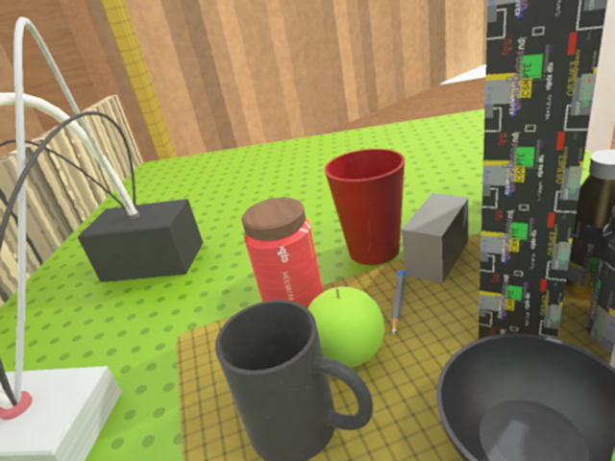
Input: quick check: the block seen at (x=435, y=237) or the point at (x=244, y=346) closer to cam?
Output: The point at (x=244, y=346).
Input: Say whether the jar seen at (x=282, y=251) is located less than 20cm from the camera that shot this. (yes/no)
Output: No.
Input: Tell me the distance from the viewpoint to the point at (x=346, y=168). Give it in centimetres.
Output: 50.9cm.
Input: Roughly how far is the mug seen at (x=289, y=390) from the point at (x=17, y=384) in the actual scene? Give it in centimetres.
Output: 23.2cm.
